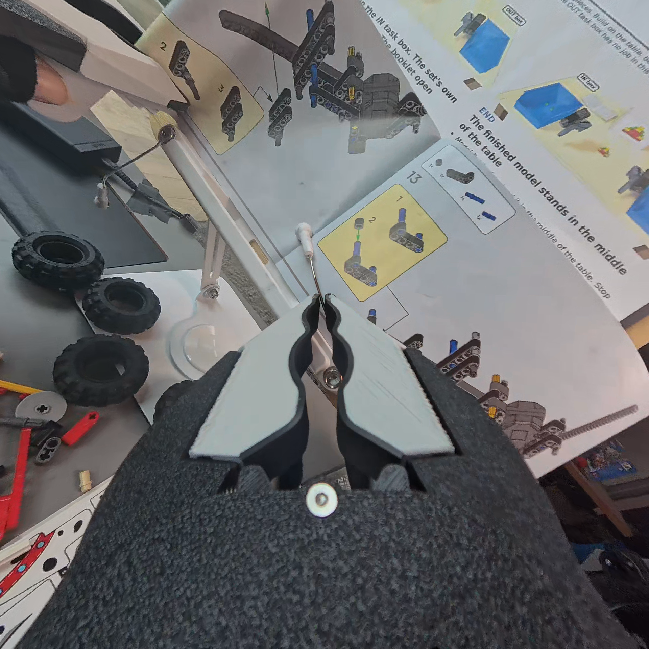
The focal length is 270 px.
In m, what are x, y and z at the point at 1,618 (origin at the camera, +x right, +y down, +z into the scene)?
(-0.158, 0.144, 0.133)

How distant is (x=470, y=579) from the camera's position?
0.042 m

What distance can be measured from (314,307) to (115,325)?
0.202 metres

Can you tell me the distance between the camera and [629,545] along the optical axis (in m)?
1.669

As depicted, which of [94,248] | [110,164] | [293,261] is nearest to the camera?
[293,261]

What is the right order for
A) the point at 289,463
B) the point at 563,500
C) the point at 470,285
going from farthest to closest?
the point at 563,500, the point at 470,285, the point at 289,463

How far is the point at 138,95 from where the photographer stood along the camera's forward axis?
0.155 meters

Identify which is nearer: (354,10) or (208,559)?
(208,559)

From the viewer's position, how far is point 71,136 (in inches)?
12.15

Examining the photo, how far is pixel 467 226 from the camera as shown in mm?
150

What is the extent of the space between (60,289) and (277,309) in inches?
8.26

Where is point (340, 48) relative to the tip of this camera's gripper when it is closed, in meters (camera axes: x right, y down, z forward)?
(0.009, -0.143, 0.003)

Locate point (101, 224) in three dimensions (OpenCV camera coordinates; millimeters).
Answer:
(-247, -111, 301)

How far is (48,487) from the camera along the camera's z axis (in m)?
0.167

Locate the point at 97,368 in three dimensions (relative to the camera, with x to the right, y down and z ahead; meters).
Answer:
(-0.179, 0.035, 0.214)

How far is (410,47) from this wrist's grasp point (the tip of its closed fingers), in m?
0.166

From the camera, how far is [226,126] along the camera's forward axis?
0.571 feet

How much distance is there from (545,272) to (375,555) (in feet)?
0.513

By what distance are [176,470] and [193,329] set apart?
256 mm

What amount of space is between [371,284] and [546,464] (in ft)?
0.448

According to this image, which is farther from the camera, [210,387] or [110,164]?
[110,164]

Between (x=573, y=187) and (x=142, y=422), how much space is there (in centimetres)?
32.8

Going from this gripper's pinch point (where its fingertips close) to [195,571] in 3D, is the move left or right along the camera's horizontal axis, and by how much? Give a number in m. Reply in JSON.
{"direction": "left", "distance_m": 0.020}

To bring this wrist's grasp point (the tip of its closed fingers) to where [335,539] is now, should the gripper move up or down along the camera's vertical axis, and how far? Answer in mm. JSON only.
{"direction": "down", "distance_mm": 51}

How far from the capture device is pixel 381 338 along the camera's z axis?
0.332 ft

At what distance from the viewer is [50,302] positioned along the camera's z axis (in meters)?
0.226
